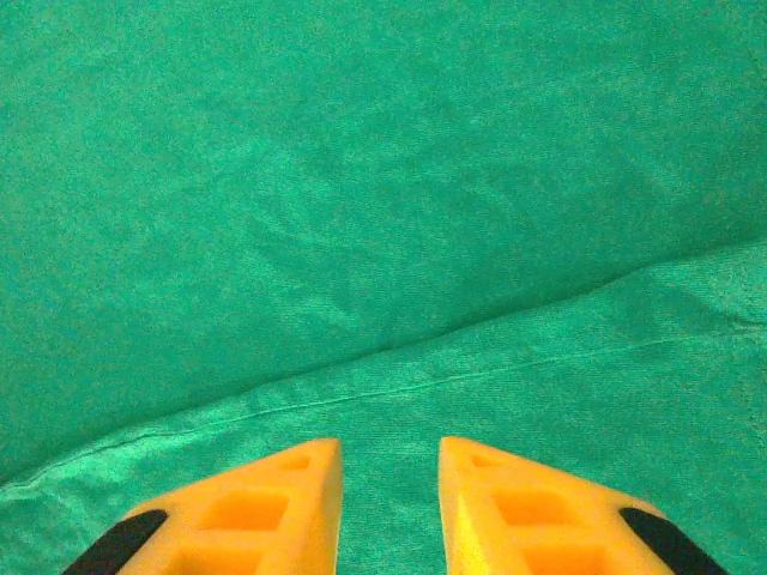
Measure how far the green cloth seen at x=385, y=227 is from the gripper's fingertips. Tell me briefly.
Looks like 9.6 centimeters.
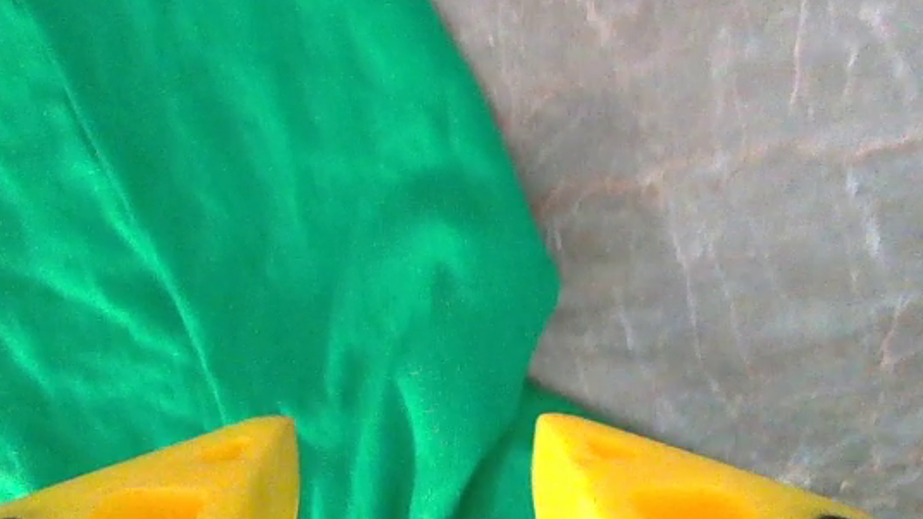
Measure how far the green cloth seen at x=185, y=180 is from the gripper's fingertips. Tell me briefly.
Looks like 13.3 centimeters.
